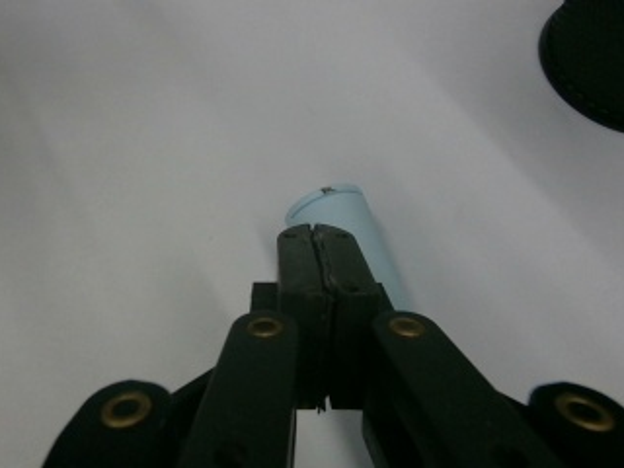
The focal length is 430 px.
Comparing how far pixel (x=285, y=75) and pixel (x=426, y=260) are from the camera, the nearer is pixel (x=426, y=260).
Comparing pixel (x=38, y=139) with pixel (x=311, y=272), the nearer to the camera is pixel (x=311, y=272).
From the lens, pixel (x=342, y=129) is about 19.2 cm away.
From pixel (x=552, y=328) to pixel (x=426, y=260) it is 5.2 cm.
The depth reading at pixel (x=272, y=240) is 17.1 cm.
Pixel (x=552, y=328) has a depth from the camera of 16.6 cm.
